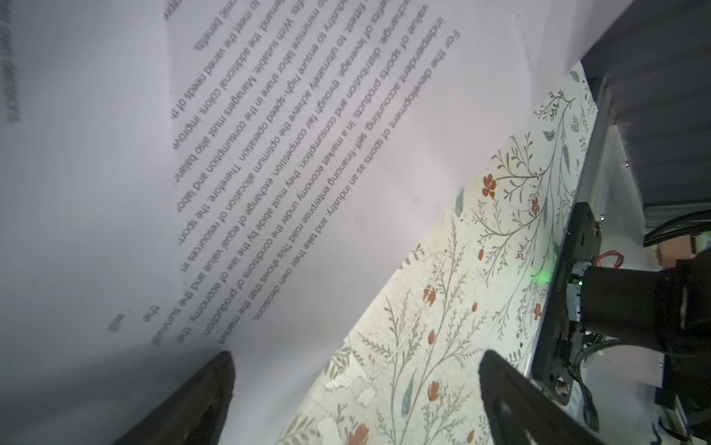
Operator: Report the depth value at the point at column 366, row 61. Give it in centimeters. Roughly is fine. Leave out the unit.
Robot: 13
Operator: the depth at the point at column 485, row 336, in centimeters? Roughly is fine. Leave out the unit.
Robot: 19
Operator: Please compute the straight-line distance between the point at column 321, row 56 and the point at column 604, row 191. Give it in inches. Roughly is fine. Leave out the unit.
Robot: 17
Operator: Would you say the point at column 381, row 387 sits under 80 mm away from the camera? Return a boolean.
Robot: false
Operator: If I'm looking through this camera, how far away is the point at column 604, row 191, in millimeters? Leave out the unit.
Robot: 346
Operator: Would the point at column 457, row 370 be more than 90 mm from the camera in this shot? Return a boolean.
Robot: true
